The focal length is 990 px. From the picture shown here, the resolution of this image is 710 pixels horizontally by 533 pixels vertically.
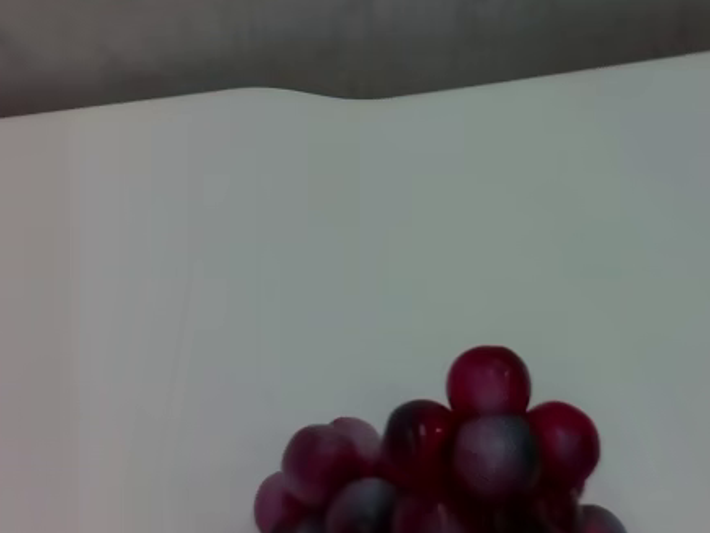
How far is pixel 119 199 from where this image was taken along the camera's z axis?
1.191 ft

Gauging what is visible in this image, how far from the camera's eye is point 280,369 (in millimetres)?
298

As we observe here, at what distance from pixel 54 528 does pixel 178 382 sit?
0.180 ft

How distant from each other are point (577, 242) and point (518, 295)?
35mm

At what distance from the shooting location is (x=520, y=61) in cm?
43.9

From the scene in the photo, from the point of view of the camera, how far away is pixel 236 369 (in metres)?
0.30

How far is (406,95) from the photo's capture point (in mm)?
440

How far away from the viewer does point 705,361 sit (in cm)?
29.5

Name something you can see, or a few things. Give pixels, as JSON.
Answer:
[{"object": "grape", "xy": [460, 506]}]

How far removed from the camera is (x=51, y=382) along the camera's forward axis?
11.69 inches

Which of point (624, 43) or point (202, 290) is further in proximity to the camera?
point (624, 43)

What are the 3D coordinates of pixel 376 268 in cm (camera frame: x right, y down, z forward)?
(0.7, 0.1, 33.2)

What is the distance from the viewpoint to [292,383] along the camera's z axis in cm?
29.3

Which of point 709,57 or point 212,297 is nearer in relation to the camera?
point 212,297

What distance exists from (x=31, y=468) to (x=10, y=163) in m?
0.15

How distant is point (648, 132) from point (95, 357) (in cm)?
22.6

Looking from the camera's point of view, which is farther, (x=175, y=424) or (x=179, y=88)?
(x=179, y=88)

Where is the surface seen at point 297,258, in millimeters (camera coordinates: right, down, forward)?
(-20, -3, 336)
